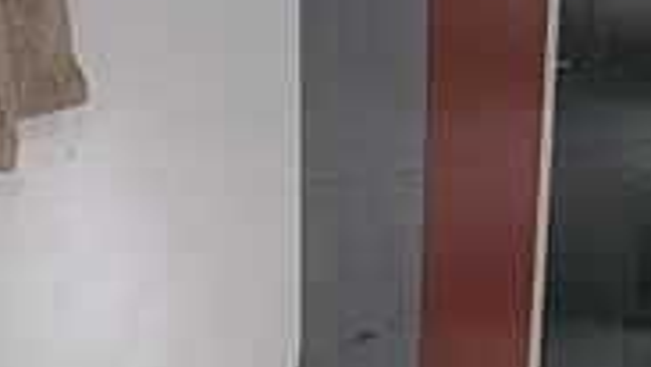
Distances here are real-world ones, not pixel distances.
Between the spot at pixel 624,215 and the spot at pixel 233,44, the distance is 12 feet.
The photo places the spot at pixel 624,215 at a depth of 12 feet.
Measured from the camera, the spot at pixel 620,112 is 12 feet away.
